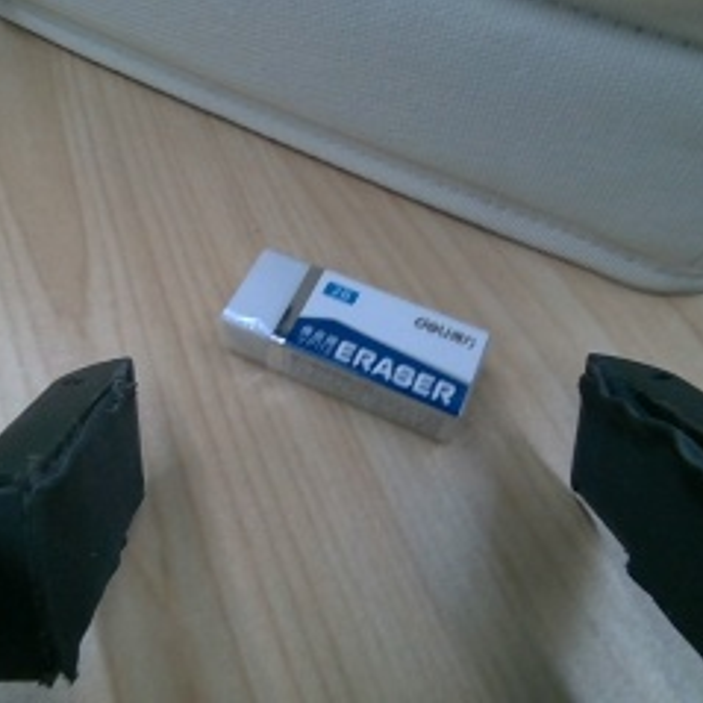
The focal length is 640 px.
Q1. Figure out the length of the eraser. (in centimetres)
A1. 4.2

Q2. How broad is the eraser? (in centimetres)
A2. 1.9

